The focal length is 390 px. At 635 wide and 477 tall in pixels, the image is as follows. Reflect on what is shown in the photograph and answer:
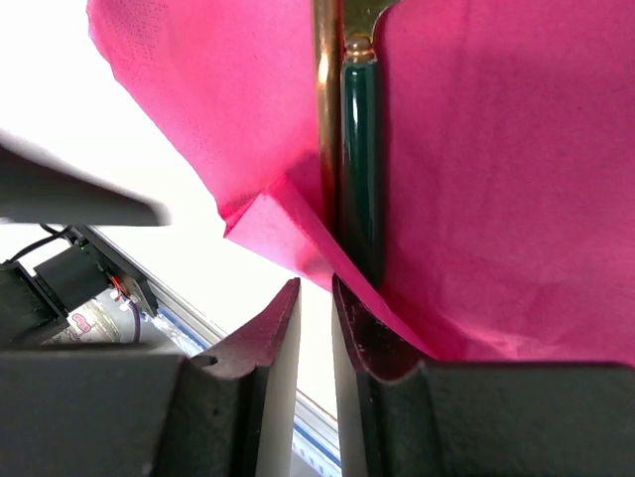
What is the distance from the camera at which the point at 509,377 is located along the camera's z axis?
0.033 meters

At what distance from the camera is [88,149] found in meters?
0.285

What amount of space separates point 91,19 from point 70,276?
1.019 feet

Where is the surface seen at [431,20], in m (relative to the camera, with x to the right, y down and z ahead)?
(0.024, -0.047, 0.083)

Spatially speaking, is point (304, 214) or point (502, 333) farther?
point (304, 214)

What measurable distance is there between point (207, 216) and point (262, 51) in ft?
0.374

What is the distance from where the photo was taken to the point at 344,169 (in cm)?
11.6

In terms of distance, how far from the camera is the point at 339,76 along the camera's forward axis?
108 millimetres

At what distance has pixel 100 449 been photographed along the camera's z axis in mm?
29

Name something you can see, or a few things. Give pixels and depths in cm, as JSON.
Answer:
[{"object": "dark green handle", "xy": [361, 149], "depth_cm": 10.6}]

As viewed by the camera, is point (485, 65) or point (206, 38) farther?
point (206, 38)

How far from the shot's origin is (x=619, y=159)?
0.246ft

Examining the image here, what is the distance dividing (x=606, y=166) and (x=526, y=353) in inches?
2.39

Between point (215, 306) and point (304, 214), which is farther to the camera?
point (215, 306)

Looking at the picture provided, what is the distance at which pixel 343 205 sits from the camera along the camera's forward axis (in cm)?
12.7

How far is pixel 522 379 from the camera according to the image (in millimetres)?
33

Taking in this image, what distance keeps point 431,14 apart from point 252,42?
0.062m

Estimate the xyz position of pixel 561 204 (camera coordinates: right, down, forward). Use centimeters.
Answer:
(5.5, -0.7, 8.7)
